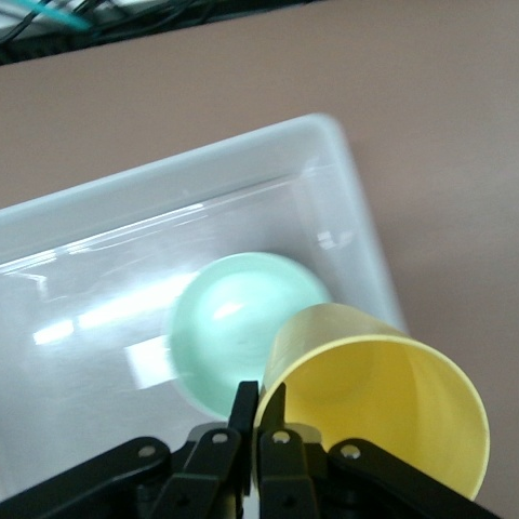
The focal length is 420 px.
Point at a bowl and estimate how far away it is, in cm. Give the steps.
Pixel: (235, 325)
Edge pixels: (179, 384), (288, 259)
Apparent span = √((288 − 179)² + (384 − 259)²) = 166 px
Actual span ≈ 12.5 cm
Depth = focal length × actual span / apparent span = 420 × 12.5 / 166 = 31.6 cm
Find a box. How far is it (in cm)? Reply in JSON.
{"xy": [2, 356], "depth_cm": 32.2}
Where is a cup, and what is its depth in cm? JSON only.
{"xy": [380, 400], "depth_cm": 19.6}
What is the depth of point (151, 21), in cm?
34.7
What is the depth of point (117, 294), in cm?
33.0
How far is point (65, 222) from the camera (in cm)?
27.8
